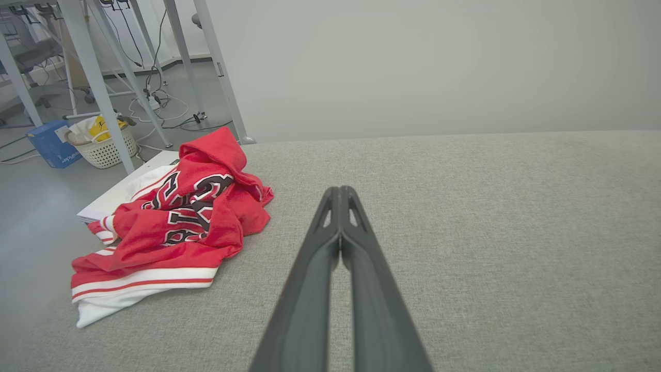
Measured from the camera, the surface at (82,145) is 43.5 inches away.
The surface at (523,331) has a depth from the camera of 7.4 inches.
The distance separating the surface at (114,218) and the surface at (82,145) is roughly 49.5 inches.
The surface at (162,196) sits 10.3 inches from the camera.
The scene depth at the surface at (114,218) is 10.1 inches.
Out of the surface at (128,110) and the surface at (167,348), the one further from the camera is the surface at (128,110).
